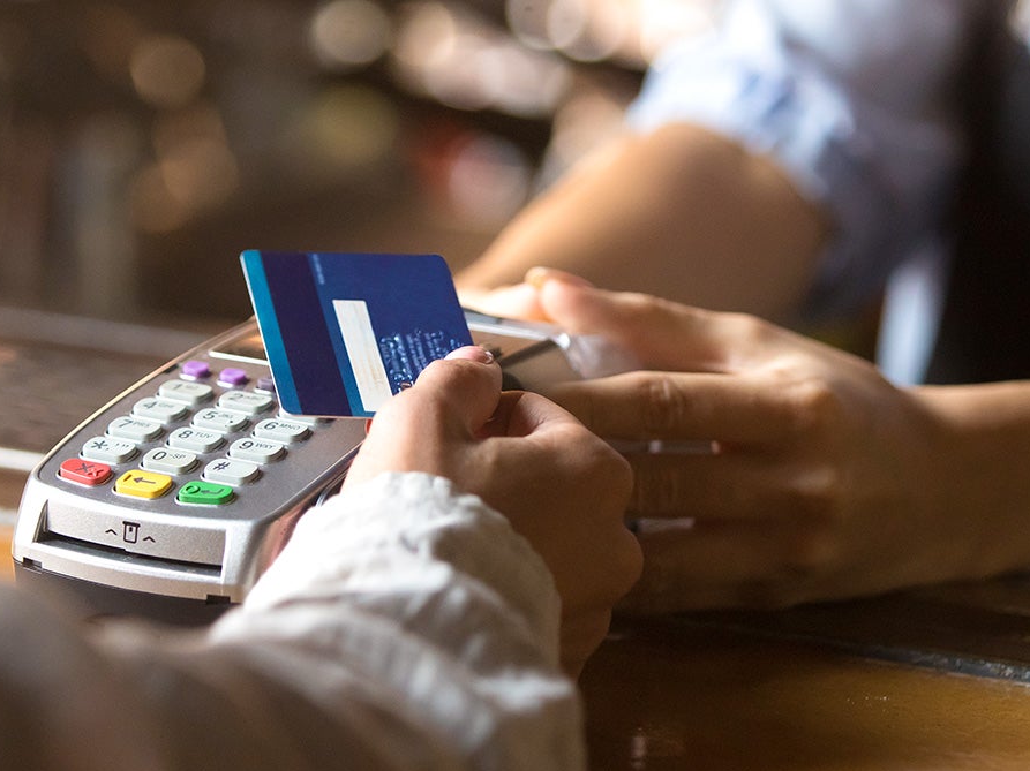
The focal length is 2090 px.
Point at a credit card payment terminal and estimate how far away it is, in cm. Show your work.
Position in the image: (204, 476)
Edge pixels: (17, 565), (554, 330)
Size in the image = √((554 − 17)² + (565 − 330)²) = 586 px
Physical size ≈ 14.8 cm
Distance from the camera = focal length × physical size ÷ size in the image = 2090 × 14.8 ÷ 586 = 52.8 cm
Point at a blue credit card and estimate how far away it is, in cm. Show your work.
Position in the image: (350, 325)
Edge pixels: (262, 329), (465, 322)
Size in the image = √((465 − 262)² + (329 − 322)²) = 203 px
Physical size ≈ 5.5 cm
Distance from the camera = focal length × physical size ÷ size in the image = 2090 × 5.5 ÷ 203 = 56.6 cm
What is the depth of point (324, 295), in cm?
57.3
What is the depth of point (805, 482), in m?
0.605
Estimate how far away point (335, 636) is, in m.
0.452
